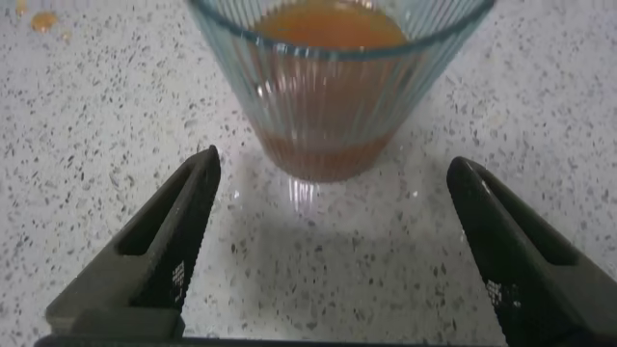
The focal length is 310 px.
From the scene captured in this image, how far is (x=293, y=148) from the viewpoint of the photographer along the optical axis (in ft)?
0.392

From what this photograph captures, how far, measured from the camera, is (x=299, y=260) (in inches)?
6.00

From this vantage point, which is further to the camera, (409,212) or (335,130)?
(409,212)

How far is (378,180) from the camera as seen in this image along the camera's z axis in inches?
6.51

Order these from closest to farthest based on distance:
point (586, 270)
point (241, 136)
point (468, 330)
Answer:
1. point (586, 270)
2. point (468, 330)
3. point (241, 136)

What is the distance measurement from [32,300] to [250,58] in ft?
0.537

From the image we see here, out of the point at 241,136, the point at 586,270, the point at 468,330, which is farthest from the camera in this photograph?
the point at 241,136

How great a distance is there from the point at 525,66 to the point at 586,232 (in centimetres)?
10.1

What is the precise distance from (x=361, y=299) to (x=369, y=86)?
0.355ft

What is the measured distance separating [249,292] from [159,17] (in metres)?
0.180

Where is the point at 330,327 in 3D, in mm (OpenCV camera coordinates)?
(11, 69, 143)

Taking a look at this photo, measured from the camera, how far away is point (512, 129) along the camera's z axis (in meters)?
0.175

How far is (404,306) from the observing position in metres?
0.146

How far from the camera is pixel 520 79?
18.5 centimetres

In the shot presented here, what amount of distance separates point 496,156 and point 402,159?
0.171 feet

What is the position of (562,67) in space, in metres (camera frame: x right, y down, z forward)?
(0.156, -0.066, 0.188)

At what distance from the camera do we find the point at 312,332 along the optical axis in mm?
142

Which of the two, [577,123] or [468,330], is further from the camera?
[577,123]

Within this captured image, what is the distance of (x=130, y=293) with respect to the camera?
0.220 feet

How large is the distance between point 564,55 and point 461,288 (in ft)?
0.525

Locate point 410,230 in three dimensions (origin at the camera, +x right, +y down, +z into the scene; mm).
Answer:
(52, 27, 157)

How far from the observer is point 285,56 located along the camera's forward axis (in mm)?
65
